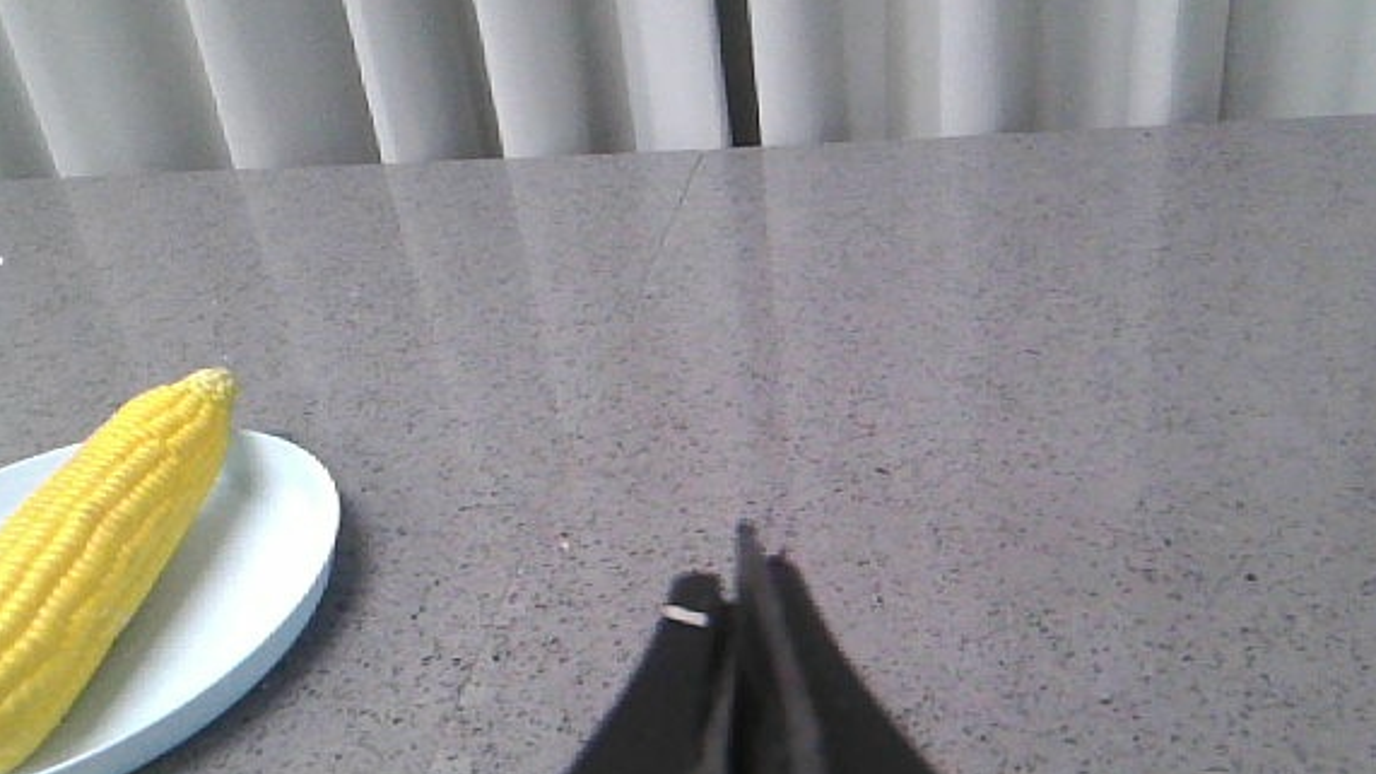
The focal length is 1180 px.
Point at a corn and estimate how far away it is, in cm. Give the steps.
Pixel: (71, 565)
Opposite edges: (7, 518), (136, 606)
Span in the image = √((136 − 7)² + (606 − 518)²) = 156 px
Physical span ≈ 5.0 cm
Depth = focal length × physical span ÷ span in the image = 1180 × 5.0 ÷ 156 = 37.8 cm
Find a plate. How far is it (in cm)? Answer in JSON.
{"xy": [242, 584], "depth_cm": 41.1}
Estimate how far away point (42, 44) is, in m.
0.80
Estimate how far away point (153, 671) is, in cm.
37.6
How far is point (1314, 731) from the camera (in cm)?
31.5
